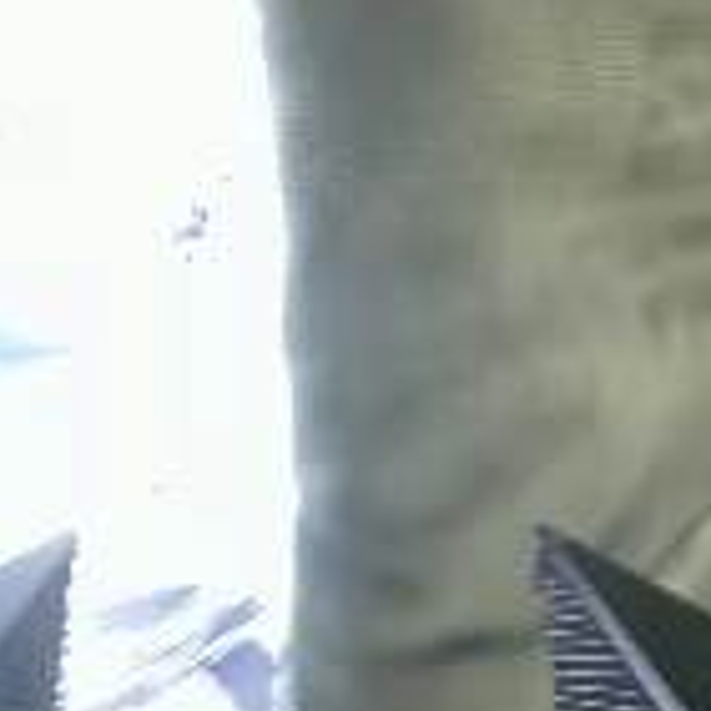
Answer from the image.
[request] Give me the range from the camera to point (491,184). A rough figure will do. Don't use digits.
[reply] twenty-nine centimetres
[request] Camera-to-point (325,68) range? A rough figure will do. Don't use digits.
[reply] twenty-six centimetres
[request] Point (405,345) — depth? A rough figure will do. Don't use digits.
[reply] twenty-nine centimetres
